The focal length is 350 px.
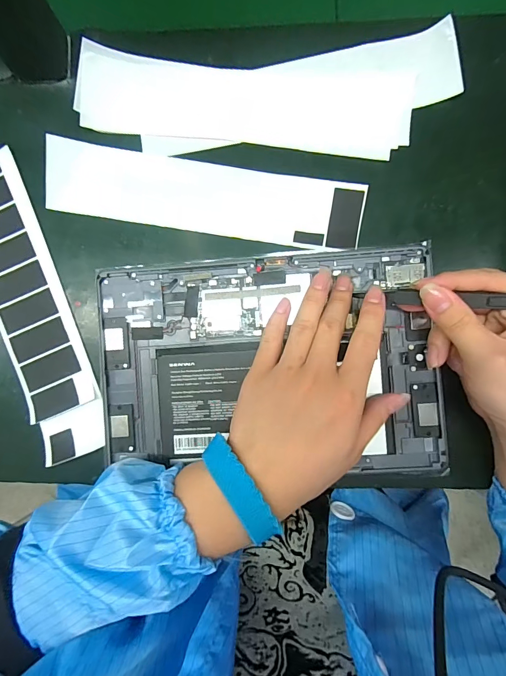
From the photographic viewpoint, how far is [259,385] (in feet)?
0.75

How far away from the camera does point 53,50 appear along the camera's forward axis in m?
0.29

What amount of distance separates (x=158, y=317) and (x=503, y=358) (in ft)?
0.76

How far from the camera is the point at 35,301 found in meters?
0.30

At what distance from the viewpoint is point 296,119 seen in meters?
0.30

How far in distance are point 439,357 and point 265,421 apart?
0.429 feet

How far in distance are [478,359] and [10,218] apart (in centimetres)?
37.9

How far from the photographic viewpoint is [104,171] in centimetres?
29.7

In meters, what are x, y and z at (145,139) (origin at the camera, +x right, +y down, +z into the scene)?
(-0.092, -0.171, 0.301)

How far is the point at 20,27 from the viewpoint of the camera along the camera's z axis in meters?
0.27

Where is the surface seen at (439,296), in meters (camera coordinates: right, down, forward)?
(0.120, -0.027, 0.226)

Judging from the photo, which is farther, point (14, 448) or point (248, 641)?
point (14, 448)

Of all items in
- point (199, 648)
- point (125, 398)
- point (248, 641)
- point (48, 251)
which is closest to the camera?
point (199, 648)

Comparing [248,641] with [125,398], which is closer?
[248,641]

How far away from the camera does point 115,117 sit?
0.975 ft

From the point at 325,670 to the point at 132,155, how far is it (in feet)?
1.27

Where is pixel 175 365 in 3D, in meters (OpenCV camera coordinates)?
(-0.060, 0.021, 0.270)

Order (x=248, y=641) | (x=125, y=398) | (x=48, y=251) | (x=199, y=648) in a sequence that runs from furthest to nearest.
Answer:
(x=48, y=251)
(x=125, y=398)
(x=248, y=641)
(x=199, y=648)

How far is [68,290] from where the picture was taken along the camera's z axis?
30.2cm

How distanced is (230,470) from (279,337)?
0.09 metres

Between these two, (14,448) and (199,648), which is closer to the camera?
(199,648)

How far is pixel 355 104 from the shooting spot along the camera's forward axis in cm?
29.1

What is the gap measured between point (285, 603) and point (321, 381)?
16.3 centimetres
